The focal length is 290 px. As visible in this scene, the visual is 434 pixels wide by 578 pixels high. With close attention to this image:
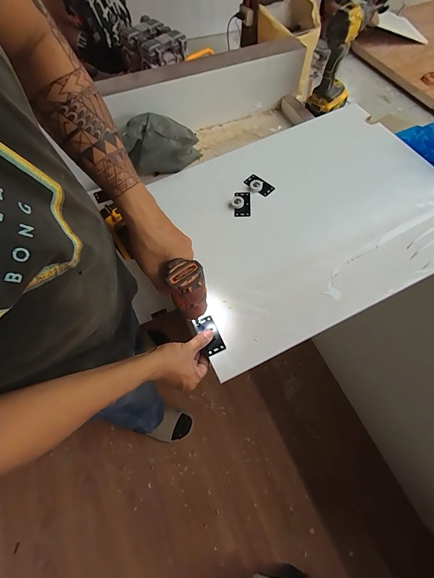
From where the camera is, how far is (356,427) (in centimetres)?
112.2

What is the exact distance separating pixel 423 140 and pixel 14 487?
1.726m

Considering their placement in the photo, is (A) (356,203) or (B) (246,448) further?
(B) (246,448)

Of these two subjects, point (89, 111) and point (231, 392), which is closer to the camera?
point (89, 111)

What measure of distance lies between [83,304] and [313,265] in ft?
1.492

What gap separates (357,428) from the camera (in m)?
1.119

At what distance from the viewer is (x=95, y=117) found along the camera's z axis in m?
0.353

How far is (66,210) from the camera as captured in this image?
0.305 meters

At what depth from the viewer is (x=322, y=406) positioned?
117.5cm

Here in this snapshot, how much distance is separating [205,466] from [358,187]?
1074mm

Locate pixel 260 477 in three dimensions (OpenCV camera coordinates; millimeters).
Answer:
(161, 704, 1069)

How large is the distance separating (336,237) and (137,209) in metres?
0.446

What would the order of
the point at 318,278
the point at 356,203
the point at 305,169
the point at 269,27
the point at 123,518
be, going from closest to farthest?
the point at 318,278 → the point at 356,203 → the point at 305,169 → the point at 123,518 → the point at 269,27

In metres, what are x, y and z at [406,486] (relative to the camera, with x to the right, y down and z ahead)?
(0.714, 0.744, 1.075)

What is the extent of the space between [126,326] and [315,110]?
807mm

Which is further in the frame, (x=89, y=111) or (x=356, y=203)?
(x=356, y=203)

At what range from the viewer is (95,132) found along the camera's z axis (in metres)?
0.357

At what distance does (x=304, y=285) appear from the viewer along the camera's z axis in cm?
58.1

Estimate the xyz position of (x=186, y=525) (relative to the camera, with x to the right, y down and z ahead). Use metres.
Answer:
(-0.108, 0.832, 1.003)

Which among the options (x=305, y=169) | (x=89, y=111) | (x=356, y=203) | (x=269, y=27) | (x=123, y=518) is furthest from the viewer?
(x=269, y=27)

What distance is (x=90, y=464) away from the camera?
1.094 m

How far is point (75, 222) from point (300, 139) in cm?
71.3

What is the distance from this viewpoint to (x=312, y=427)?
1.134 metres
